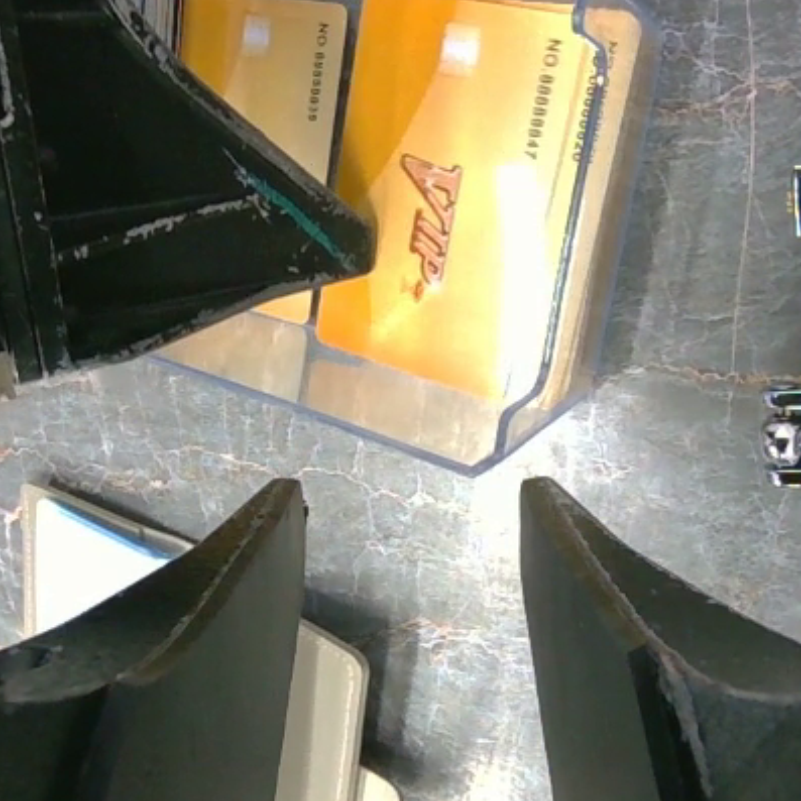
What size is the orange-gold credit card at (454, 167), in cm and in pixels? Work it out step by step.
True size ≈ 8.6 cm
Edges: (425, 379), (478, 3)
Apparent size = sqrt((478 - 425)^2 + (379 - 3)^2) = 380 px
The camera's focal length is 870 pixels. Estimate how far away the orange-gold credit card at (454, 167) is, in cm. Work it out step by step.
Distance = focal length * true size / apparent size = 870 * 8.6 / 380 = 19.7 cm
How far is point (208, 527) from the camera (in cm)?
28.9
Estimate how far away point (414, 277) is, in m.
0.209
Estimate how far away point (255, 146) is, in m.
0.176
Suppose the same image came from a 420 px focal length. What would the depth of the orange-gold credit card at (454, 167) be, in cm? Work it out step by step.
Distance = focal length * true size / apparent size = 420 * 8.6 / 380 = 9.5 cm
